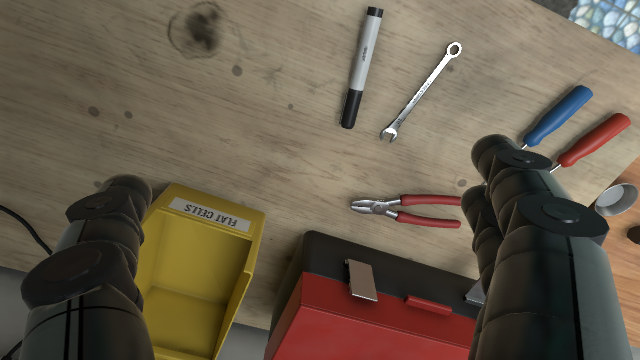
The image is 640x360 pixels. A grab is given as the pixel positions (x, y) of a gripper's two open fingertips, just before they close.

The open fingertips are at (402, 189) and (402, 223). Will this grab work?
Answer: Yes

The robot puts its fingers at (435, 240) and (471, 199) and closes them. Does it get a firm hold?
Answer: No

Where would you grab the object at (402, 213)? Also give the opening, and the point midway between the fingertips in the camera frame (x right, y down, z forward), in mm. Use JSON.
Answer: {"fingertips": [[401, 224], [415, 186]], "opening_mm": 69, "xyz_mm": [132, 39, 454]}

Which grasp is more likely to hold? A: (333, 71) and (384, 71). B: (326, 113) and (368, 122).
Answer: A

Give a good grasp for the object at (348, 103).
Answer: [[343, 68], [375, 75]]

